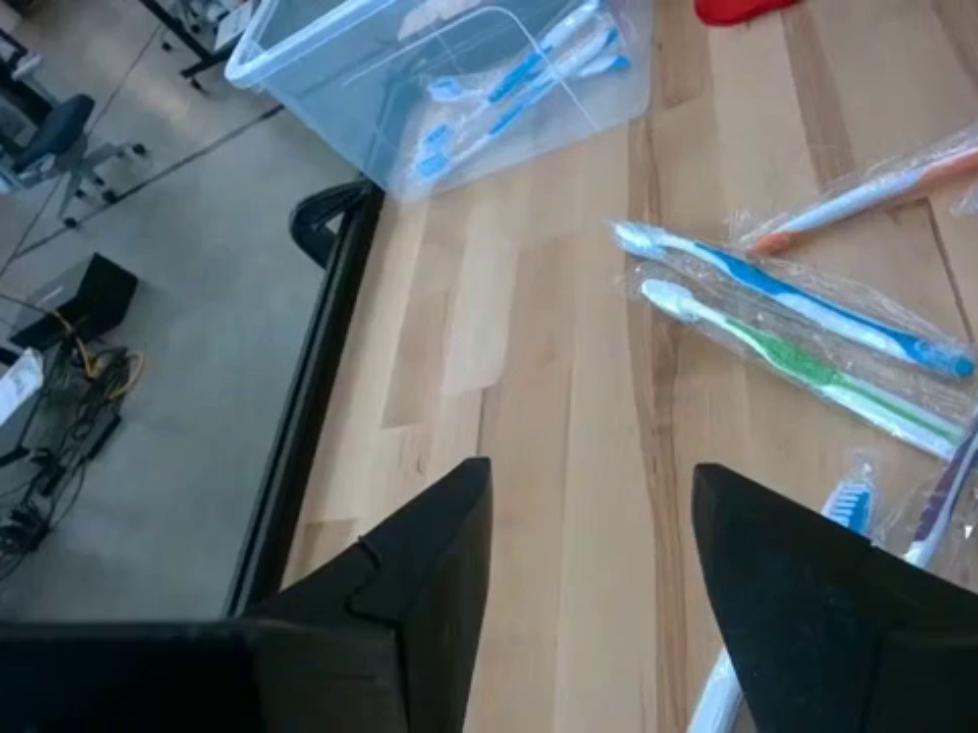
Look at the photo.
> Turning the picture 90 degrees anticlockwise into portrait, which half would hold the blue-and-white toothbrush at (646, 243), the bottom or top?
top
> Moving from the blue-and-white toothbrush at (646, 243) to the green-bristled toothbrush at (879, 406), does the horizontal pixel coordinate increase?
yes
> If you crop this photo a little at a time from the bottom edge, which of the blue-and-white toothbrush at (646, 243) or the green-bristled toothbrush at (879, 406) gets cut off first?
the green-bristled toothbrush
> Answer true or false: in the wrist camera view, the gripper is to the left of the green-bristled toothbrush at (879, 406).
true
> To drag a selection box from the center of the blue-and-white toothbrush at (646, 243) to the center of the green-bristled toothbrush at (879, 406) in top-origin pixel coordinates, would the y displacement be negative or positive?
positive
